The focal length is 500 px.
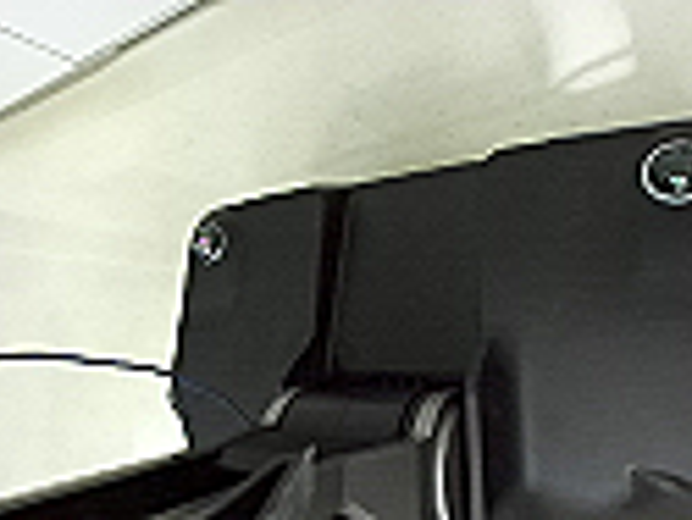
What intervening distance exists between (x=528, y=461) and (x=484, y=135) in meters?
0.540

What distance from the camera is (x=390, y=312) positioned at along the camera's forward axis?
55.8 cm

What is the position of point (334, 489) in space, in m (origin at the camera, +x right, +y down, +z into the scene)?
(-0.006, 0.148, 0.323)

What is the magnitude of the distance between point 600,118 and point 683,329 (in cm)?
42.8

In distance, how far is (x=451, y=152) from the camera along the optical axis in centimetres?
81.8

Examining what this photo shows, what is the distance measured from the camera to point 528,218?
0.451 metres

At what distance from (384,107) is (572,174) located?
0.513m

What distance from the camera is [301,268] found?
0.600m

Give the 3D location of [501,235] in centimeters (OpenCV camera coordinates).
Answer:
(14.7, -2.4, 46.2)

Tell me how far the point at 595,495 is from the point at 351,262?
0.348 metres

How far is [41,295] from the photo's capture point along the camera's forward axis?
4.627 ft

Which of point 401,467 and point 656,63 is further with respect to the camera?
point 656,63

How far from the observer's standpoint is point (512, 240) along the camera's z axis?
455 millimetres

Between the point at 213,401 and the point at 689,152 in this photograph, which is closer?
the point at 689,152

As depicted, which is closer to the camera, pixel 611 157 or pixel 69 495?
pixel 69 495

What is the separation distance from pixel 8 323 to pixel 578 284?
5.141 ft

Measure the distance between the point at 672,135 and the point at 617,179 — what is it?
0.055 meters

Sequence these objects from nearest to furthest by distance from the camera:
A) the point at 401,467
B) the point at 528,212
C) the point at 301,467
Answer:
1. the point at 301,467
2. the point at 401,467
3. the point at 528,212

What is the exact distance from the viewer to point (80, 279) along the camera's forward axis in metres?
1.326

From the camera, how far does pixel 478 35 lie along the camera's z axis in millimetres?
816

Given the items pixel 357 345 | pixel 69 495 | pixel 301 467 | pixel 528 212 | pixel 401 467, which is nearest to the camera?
pixel 301 467

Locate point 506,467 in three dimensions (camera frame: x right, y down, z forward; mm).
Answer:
(136, 176, 412)

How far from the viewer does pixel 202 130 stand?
1154 mm
